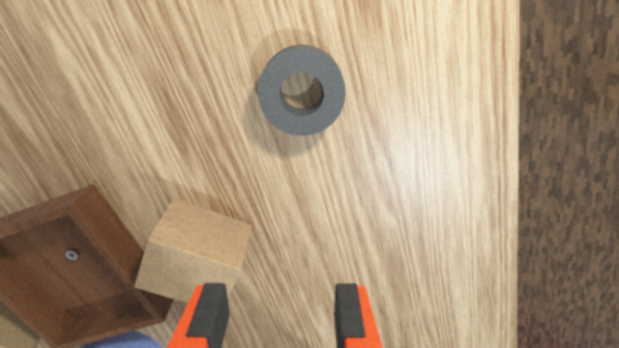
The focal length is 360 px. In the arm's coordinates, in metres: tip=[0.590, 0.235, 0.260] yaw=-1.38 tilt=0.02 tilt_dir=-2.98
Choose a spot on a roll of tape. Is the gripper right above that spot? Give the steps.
Roll of tape: pixel (293, 114)
Where the gripper would land: (296, 131)
Gap right in the image ≈ -0.001 m
Gap up in the image ≈ 0.021 m
Image right, in the arm's axes = (cos(yaw), sin(yaw)) = (cos(-1.38), sin(-1.38)) = (0.190, -0.982)
Image up, in the arm's axes = (-sin(yaw), cos(yaw)) = (0.982, 0.190)
Move = gap right × image right + gap up × image up = -0.001 × (0.190, -0.982) + 0.021 × (0.982, 0.190) = (0.020, 0.005) m
Goal = tip + move = (0.590, 0.235) + (0.020, 0.005) = (0.610, 0.240) m
Length of the move = √(0.020² + 0.005²) = 0.021 m
Lined up (within 0.02 m)? 0.021 ≥ 0.02, so no
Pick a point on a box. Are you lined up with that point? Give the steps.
Box: pixel (191, 251)
Where the gripper would land: (296, 131)
Gap right in the image ≈ -0.079 m
Gap up in the image ≈ -0.075 m
Image right, in the arm's axes = (cos(yaw), sin(yaw)) = (cos(-1.38), sin(-1.38)) = (0.190, -0.982)
Image up, in the arm's axes = (-sin(yaw), cos(yaw)) = (0.982, 0.190)
Move = gap right × image right + gap up × image up = -0.079 × (0.190, -0.982) + (-0.075) × (0.982, 0.190) = (-0.089, 0.063) m
Goal = tip + move = (0.590, 0.235) + (-0.089, 0.063) = (0.501, 0.298) m
Length of the move = √((-0.089)² + 0.063²) = 0.109 m
Lined up (within 0.02 m)? 0.109 ≥ 0.02, so no
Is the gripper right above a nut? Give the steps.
Nut: pixel (73, 253)
Where the gripper would land: (296, 131)
Gap right in the image ≈ -0.216 m
Gap up in the image ≈ -0.123 m
Image right, in the arm's axes = (cos(yaw), sin(yaw)) = (cos(-1.38), sin(-1.38)) = (0.190, -0.982)
Image up, in the arm's axes = (-sin(yaw), cos(yaw)) = (0.982, 0.190)
Move = gap right × image right + gap up × image up = -0.216 × (0.190, -0.982) + (-0.123) × (0.982, 0.190) = (-0.162, 0.189) m
Goal = tip + move = (0.590, 0.235) + (-0.162, 0.189) = (0.428, 0.424) m
Length of the move = √((-0.162)² + 0.189²) = 0.249 m
Lined up (within 0.02 m)? 0.249 ≥ 0.02, so no
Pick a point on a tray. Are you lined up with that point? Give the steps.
Tray: pixel (80, 283)
Where the gripper would land: (296, 131)
Gap right in the image ≈ -0.220 m
Gap up in the image ≈ -0.162 m
Image right, in the arm's axes = (cos(yaw), sin(yaw)) = (cos(-1.38), sin(-1.38)) = (0.190, -0.982)
Image up, in the arm's axes = (-sin(yaw), cos(yaw)) = (0.982, 0.190)
Move = gap right × image right + gap up × image up = -0.220 × (0.190, -0.982) + (-0.162) × (0.982, 0.190) = (-0.201, 0.185) m
Goal = tip + move = (0.590, 0.235) + (-0.201, 0.185) = (0.389, 0.420) m
Length of the move = √((-0.201)² + 0.185²) = 0.273 m
Lined up (within 0.02 m)? 0.273 ≥ 0.02, so no
